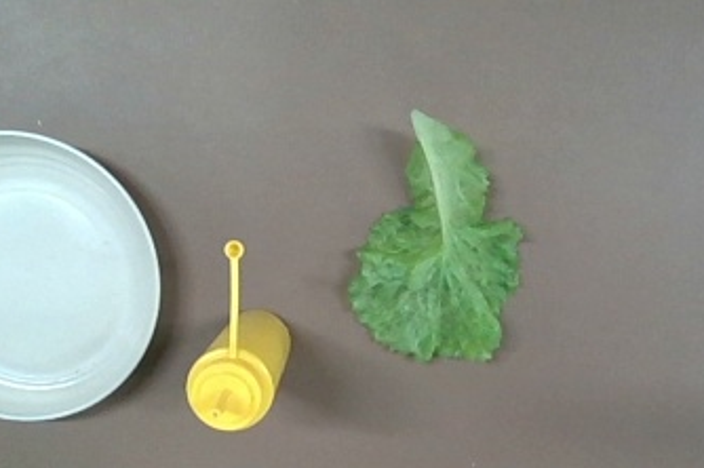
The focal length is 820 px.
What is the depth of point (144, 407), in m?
0.60
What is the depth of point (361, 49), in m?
0.55
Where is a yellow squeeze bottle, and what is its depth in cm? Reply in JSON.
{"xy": [235, 378], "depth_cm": 43.7}
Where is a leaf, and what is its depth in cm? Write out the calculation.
Location: (439, 270)
Edge pixels: (407, 353), (481, 165)
Size in the image = √((481 − 407)² + (353 − 165)²) = 202 px
Actual size ≈ 13.9 cm
Distance = focal length × actual size ÷ size in the image = 820 × 13.9 ÷ 202 = 56.4 cm
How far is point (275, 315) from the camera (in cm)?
58.2
